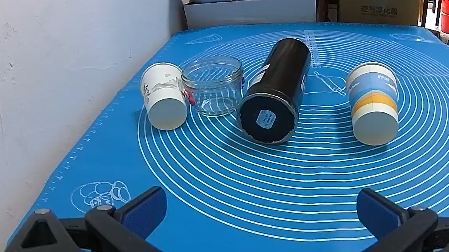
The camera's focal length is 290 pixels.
### Would the jar turn out too wide for fingers spreading to 3.9 cm?
Yes

### left or right: which way does the bottle go to reach the small cup?
left

### Using the wrist camera's axes, express the position of the jar at pixel (213, 85) relative to the small cup at pixel (164, 97) as left/right, up/down and forward/back distances. Report lengths in cm. Count right and up and forward as positive.
(5.8, 1.7, 3.2)

